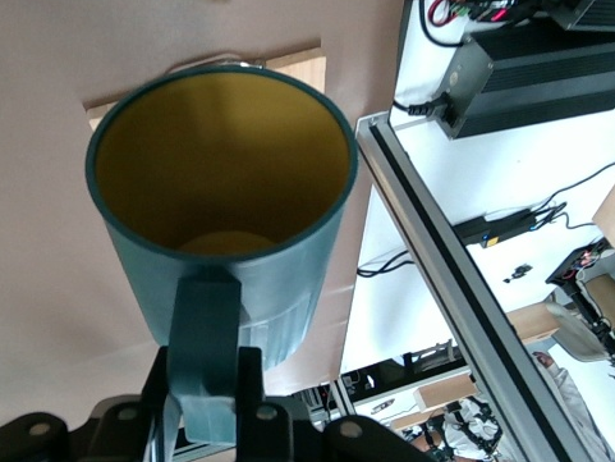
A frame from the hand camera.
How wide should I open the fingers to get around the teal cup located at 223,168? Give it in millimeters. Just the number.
70
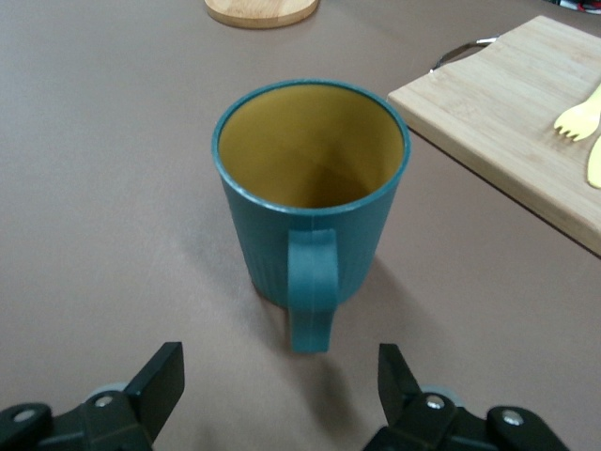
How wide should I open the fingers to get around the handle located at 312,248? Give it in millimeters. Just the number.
18
